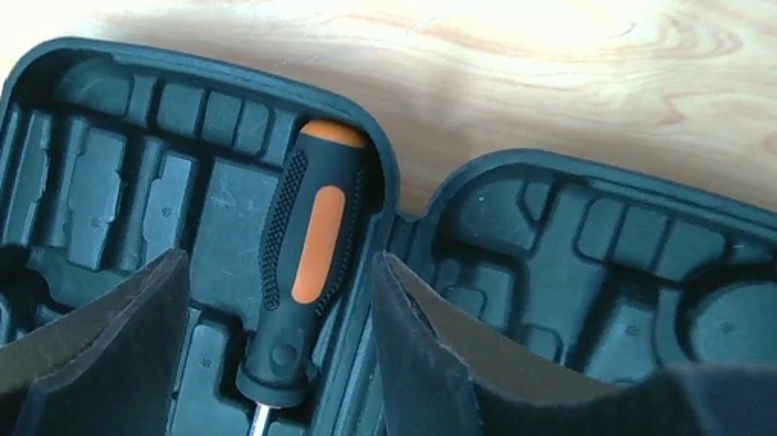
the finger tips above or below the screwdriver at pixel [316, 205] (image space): Below.
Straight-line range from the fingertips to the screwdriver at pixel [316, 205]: 1.7 in.
